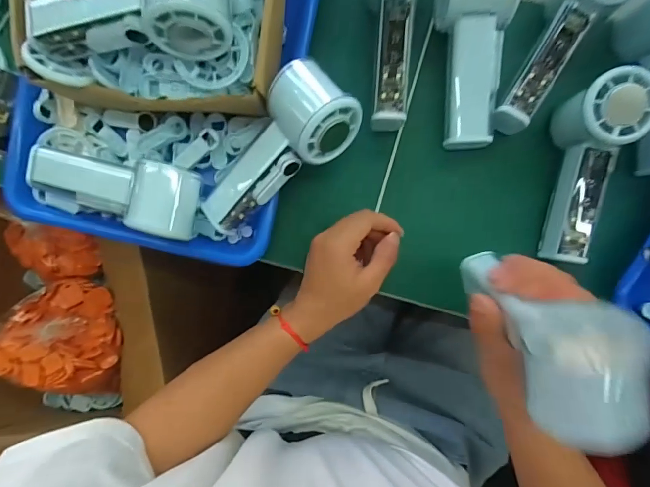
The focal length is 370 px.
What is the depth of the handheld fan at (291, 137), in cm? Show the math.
Edges: (316, 62), (217, 232)
Real size ≈ 16.3 cm
Apparent size = sqrt((316 - 217)^2 + (232 - 62)^2) = 197 px
Depth = focal length * real size / apparent size = 370 * 16.3 / 197 = 30.6 cm
